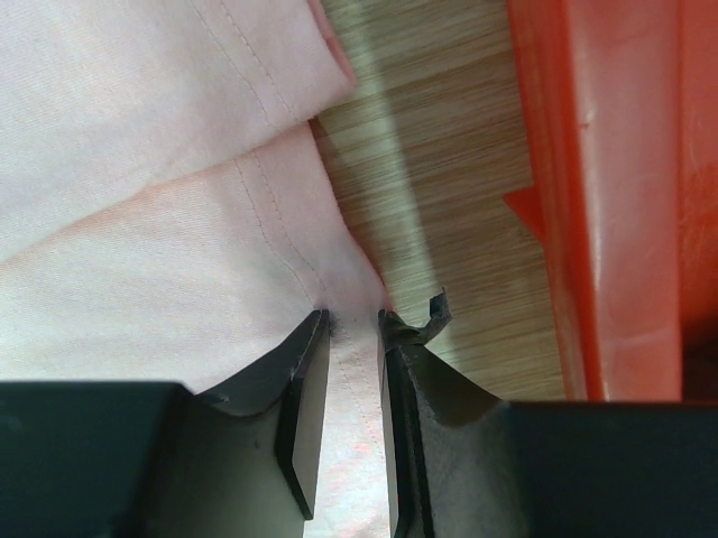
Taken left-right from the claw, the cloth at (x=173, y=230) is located 6 cm to the left.
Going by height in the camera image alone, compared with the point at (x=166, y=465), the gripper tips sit higher.
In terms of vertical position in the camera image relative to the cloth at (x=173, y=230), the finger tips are further down.
